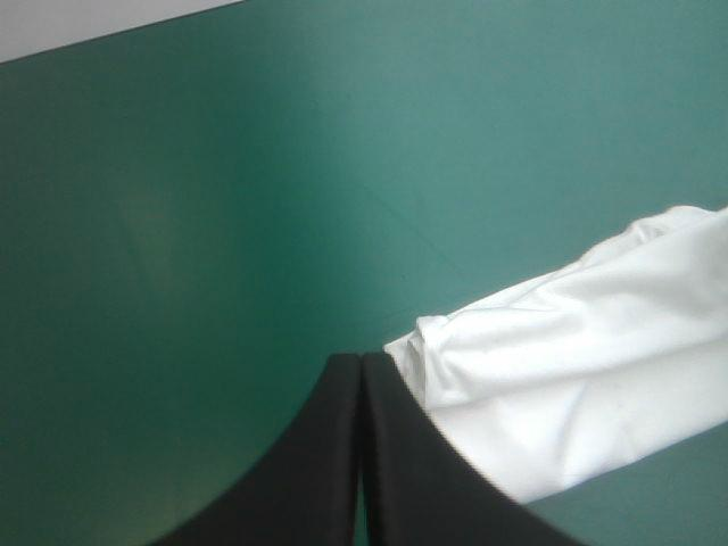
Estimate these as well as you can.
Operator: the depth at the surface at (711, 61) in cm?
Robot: About 45 cm.
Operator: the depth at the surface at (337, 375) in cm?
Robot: About 10 cm.
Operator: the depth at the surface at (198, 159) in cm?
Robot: About 46 cm.
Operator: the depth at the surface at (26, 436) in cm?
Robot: About 40 cm.
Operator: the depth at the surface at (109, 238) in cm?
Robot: About 45 cm.
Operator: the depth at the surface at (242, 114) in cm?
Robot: About 47 cm.
